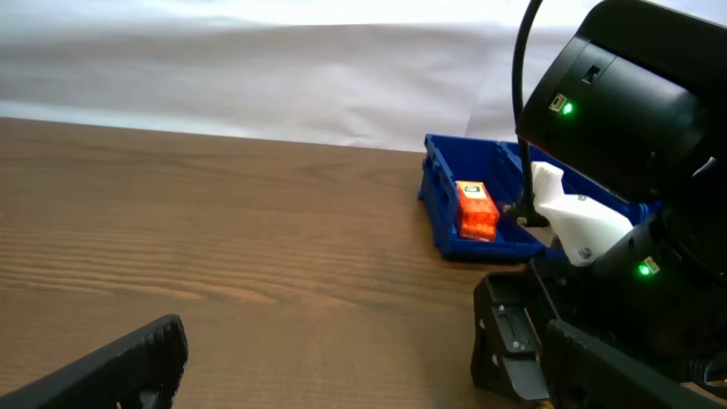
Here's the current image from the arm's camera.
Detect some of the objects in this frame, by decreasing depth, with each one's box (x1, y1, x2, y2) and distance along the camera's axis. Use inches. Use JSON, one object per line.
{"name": "blue plastic crate", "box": [419, 134, 655, 261], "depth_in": 19.3}
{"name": "orange packet", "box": [457, 181, 500, 241], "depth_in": 15.8}

